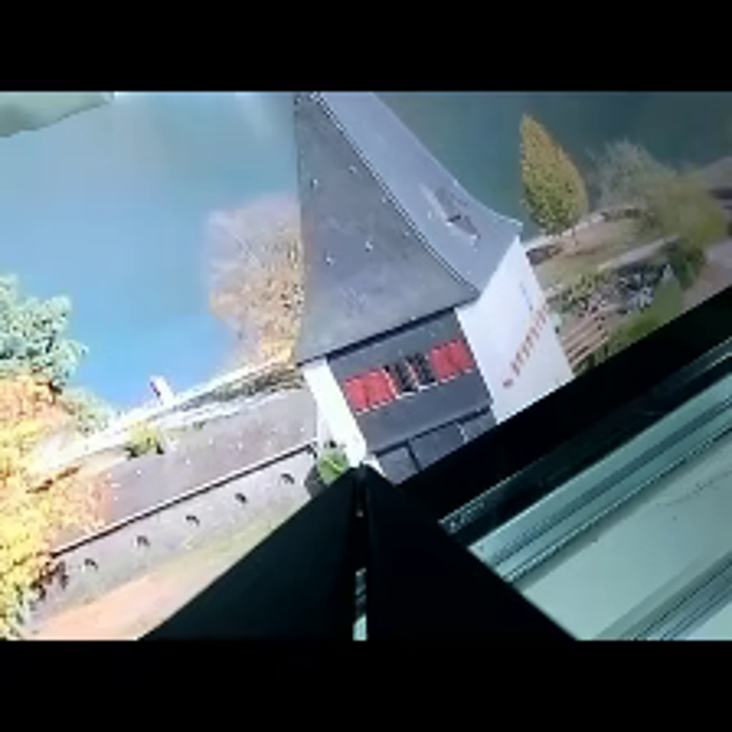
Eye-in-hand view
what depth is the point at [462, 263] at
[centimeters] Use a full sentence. The point at [462, 263] appears at a camera distance of 49 centimeters.
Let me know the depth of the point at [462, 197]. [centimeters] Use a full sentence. The distance from the camera to the point at [462, 197] is 49 centimeters.
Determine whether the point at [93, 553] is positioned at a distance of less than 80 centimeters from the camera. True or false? True
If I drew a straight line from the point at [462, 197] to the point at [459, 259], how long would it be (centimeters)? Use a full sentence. The distance of the point at [462, 197] from the point at [459, 259] is about 4 centimeters.
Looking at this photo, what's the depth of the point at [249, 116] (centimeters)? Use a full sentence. From the viewpoint of this photo, the point at [249, 116] is 45 centimeters away.
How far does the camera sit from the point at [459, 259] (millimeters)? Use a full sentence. Seen from the camera, the point at [459, 259] lies at a depth of 492 millimeters.
